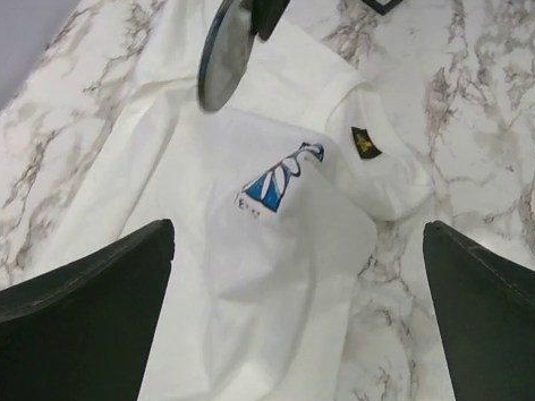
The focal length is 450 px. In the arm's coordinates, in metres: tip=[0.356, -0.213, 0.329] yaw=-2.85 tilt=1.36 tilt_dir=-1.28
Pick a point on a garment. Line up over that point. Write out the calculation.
Garment: at (265, 187)
Where the gripper would land: (317, 345)
Error right in the image ≈ -0.036 m
Error up in the image ≈ 0.098 m
Image right, in the arm's axes = (cos(yaw), sin(yaw)) = (cos(-2.85), sin(-2.85)) = (-0.958, -0.287)
Image up, in the arm's axes = (-sin(yaw), cos(yaw)) = (0.287, -0.958)
Move = error right × image right + error up × image up = -0.036 × (-0.958, -0.287) + 0.098 × (0.287, -0.958) = (0.063, -0.084) m
Goal = tip + move = (0.356, -0.213) + (0.063, -0.084) = (0.419, -0.297) m
Length of the move = √(0.063² + (-0.084)²) = 0.105 m
Lined up already (within 0.02 m)? 0.105 ≥ 0.02, so no
